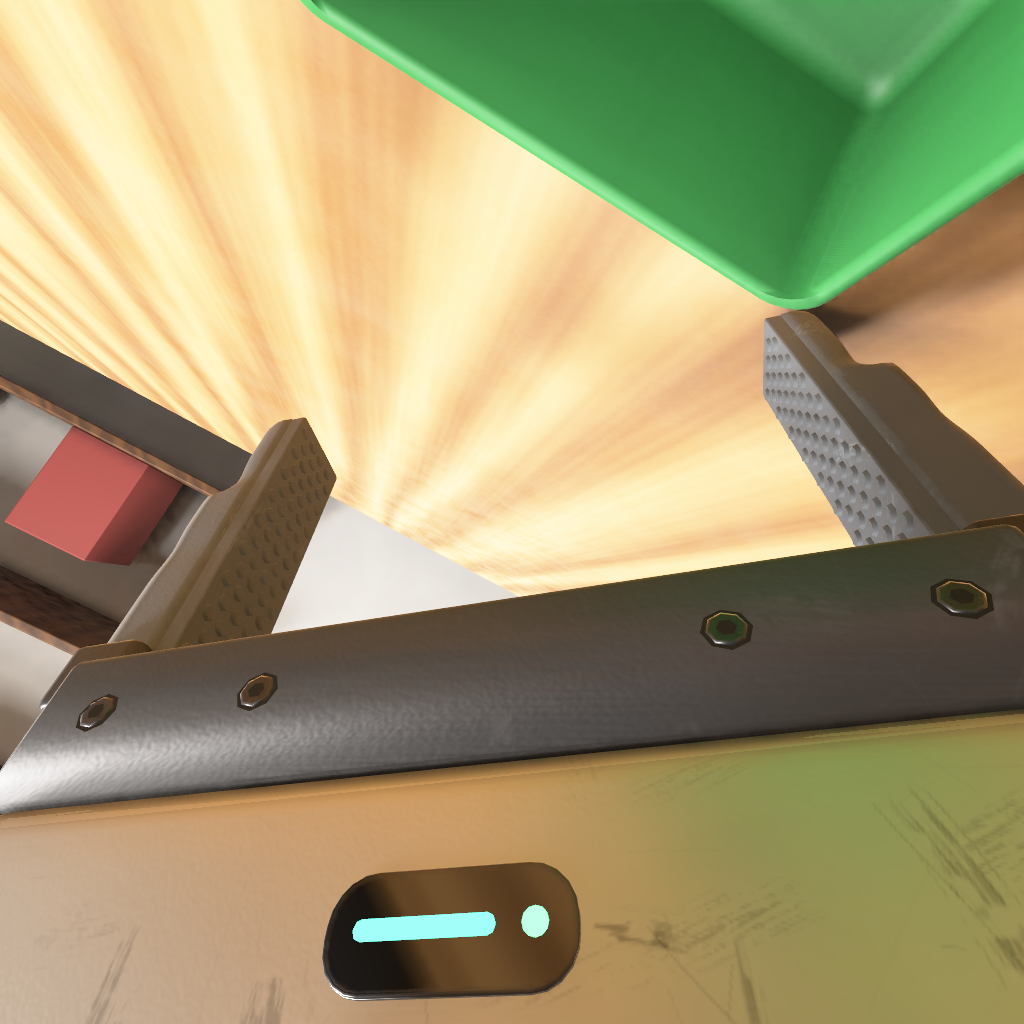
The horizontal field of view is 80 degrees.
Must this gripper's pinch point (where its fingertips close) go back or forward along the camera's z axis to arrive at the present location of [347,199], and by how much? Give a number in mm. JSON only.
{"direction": "forward", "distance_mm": 33}

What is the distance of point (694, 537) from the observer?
31.6 centimetres

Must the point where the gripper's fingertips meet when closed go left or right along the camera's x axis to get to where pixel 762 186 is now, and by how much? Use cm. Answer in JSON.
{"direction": "right", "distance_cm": 3.0}

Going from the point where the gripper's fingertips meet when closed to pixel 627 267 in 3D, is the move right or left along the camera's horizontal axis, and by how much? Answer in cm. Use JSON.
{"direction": "right", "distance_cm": 2.5}

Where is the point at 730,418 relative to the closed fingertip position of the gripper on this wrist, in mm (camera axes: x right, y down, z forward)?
(66, -3, 43)

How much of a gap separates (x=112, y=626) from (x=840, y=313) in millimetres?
2169

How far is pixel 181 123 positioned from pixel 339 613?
1.996m

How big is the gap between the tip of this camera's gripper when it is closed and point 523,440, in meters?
0.154

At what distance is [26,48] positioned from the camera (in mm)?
191

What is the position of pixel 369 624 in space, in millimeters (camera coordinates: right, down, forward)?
(-17, 13, 71)

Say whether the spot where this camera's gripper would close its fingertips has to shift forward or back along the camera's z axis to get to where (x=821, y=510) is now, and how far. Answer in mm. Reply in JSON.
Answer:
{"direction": "forward", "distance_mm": 71}

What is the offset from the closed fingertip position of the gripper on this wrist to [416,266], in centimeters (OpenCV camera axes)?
(-3.6, -5.4, 4.9)

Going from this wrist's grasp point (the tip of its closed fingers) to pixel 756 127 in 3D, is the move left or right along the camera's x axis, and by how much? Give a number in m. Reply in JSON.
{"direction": "right", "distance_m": 0.030}

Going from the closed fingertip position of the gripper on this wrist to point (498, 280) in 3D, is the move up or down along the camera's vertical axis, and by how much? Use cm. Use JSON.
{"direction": "up", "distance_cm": 4.4}

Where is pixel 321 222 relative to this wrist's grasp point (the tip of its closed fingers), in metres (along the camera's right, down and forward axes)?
(-0.068, -0.070, 0.052)

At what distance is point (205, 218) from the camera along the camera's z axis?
0.242 meters

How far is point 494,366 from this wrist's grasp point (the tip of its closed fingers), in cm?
9.7

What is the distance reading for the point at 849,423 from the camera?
9.9cm

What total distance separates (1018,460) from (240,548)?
0.181m

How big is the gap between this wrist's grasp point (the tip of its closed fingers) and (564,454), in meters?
0.146
